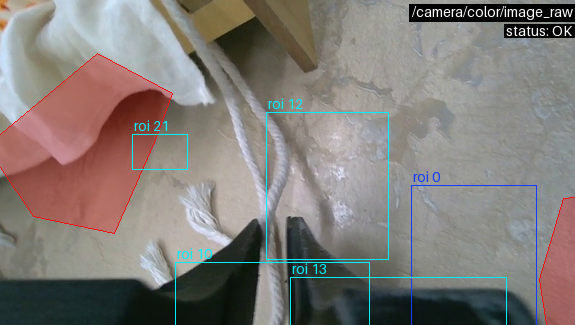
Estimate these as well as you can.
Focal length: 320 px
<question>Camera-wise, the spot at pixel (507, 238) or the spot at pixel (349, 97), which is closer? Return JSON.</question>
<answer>{"value": "spot at pixel (507, 238)"}</answer>
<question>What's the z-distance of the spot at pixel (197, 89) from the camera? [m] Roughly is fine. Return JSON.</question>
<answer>{"value_m": 0.16}</answer>
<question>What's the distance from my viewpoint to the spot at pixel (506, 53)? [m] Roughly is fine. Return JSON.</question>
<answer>{"value_m": 0.15}</answer>
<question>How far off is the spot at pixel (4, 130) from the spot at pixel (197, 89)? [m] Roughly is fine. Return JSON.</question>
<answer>{"value_m": 0.14}</answer>
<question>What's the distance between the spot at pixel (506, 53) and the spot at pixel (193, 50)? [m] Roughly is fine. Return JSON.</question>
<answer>{"value_m": 0.15}</answer>
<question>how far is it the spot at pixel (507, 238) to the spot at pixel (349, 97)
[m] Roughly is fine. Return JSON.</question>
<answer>{"value_m": 0.11}</answer>
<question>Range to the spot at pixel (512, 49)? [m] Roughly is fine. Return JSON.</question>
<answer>{"value_m": 0.15}</answer>
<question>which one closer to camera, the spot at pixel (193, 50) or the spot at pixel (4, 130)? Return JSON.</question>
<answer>{"value": "spot at pixel (193, 50)"}</answer>
